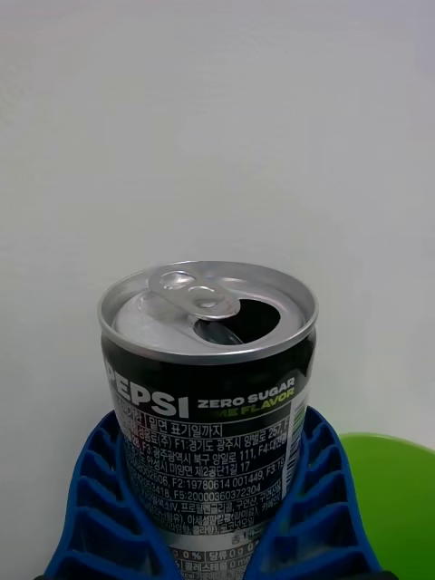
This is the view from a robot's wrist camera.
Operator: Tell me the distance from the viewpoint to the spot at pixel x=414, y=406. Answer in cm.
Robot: Approx. 40.8cm
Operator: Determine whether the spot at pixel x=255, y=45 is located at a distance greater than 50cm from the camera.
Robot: Nope
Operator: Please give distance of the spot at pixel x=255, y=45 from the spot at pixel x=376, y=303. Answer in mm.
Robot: Approx. 234mm
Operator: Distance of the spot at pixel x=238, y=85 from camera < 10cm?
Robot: Nope
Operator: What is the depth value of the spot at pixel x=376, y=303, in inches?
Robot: Approx. 13.0in
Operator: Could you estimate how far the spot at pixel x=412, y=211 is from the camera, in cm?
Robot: Approx. 31.8cm
